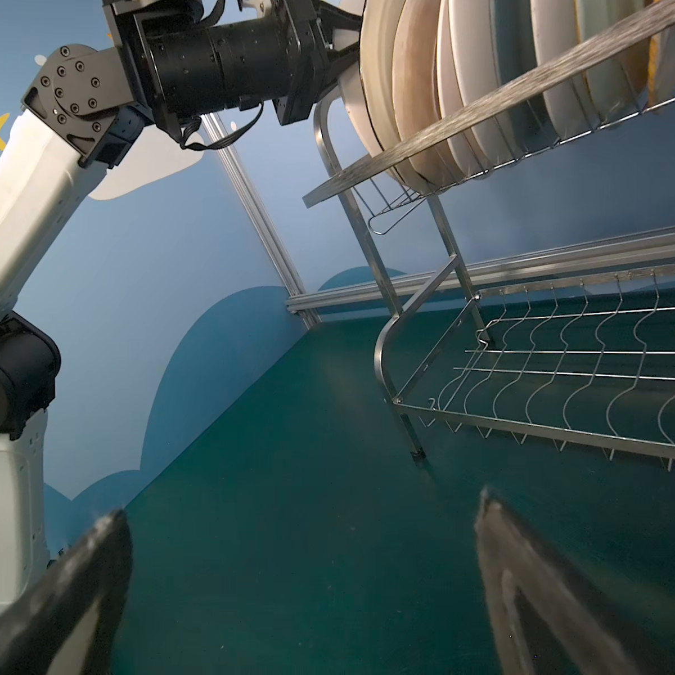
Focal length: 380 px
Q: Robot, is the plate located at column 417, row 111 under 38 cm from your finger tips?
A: Yes.
